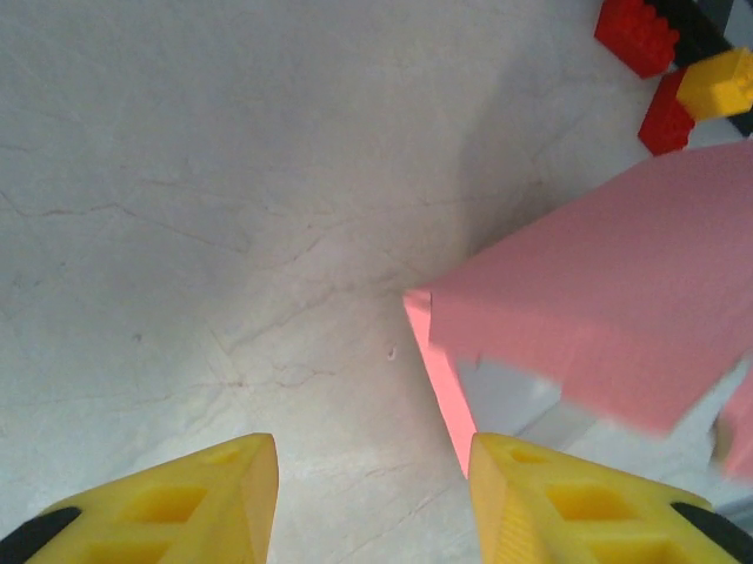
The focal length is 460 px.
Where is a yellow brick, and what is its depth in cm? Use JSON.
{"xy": [718, 85], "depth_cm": 33.0}
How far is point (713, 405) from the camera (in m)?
0.435
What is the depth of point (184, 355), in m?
0.222
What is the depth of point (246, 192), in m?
0.231
